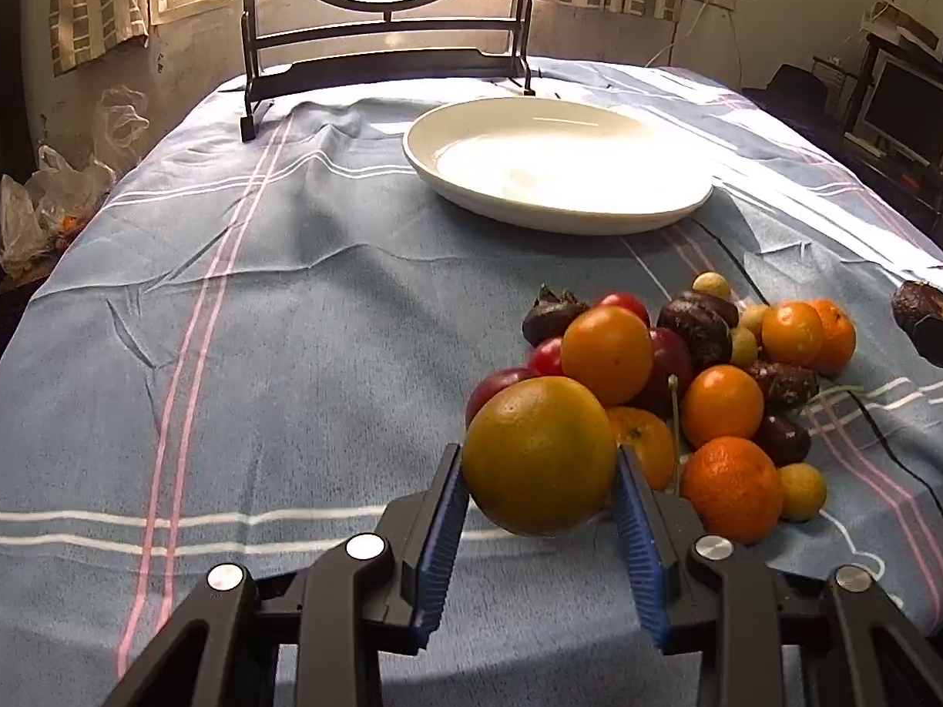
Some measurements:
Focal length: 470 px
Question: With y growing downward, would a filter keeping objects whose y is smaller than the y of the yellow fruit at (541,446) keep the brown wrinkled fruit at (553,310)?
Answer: Yes

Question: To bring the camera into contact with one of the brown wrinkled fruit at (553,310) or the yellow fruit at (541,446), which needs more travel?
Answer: The brown wrinkled fruit

